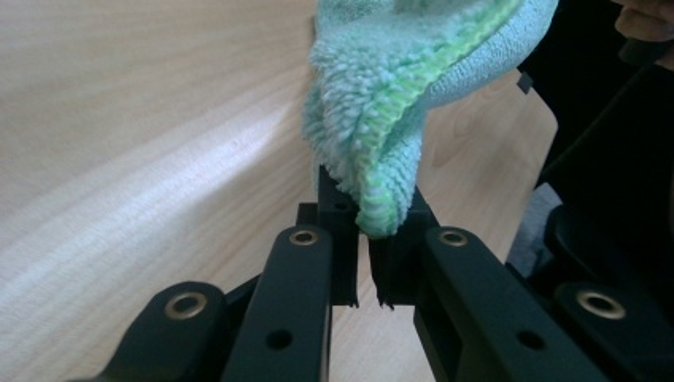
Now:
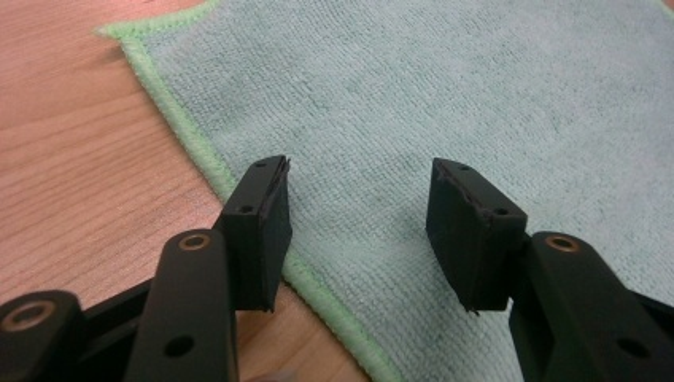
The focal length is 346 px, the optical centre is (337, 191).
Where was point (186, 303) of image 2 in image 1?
on the gripper
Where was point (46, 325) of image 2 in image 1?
on the gripper
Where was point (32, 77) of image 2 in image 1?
out of view
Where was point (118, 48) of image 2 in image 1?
out of view
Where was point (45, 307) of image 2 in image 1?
on the gripper
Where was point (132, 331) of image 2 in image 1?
on the gripper
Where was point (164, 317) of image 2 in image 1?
on the gripper
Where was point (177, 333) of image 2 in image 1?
on the gripper
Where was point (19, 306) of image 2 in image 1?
on the gripper
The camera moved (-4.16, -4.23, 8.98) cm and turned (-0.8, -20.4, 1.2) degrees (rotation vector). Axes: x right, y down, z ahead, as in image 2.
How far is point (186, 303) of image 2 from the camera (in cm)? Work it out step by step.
Match in image 1: it moves with the camera, so can't triangulate
Depth ≈ 5.7 cm
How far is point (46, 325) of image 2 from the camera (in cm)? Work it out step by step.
Match in image 1: it moves with the camera, so can't triangulate
Depth ≈ 5.2 cm
